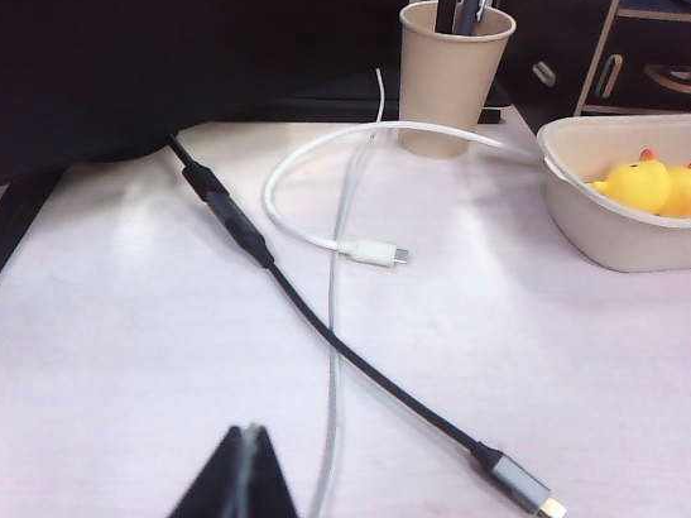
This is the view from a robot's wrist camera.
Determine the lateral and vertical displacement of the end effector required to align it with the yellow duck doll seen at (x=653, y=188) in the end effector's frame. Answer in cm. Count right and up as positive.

[20.8, -6.8]

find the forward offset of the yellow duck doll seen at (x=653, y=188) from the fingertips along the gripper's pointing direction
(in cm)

23.7

